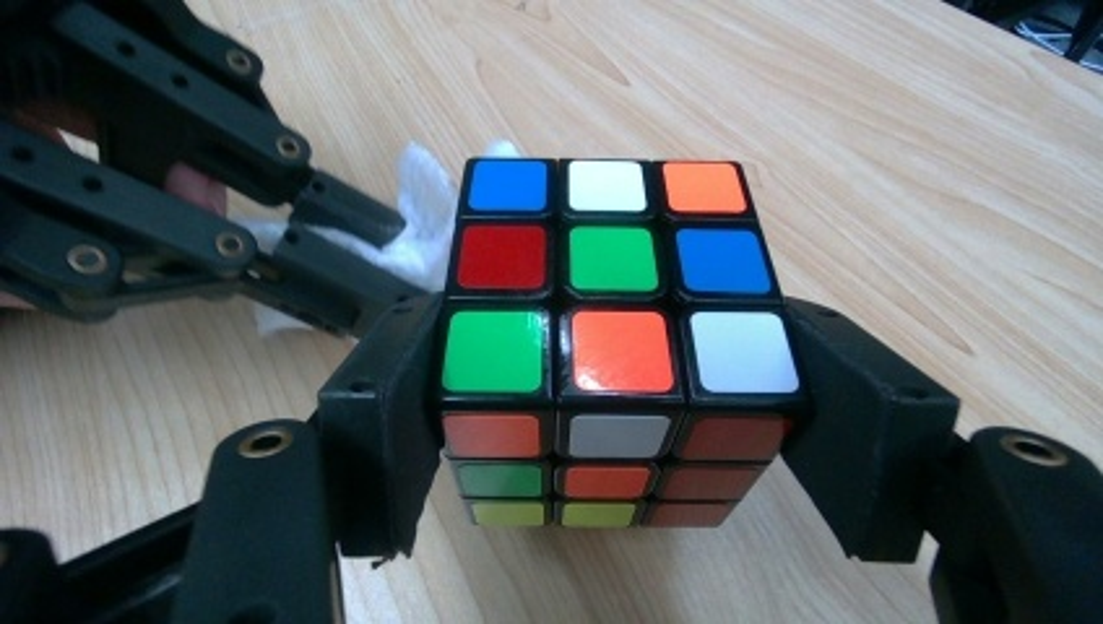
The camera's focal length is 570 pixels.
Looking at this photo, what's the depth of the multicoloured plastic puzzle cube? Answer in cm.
7.3 cm

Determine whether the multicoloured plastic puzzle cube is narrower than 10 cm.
yes

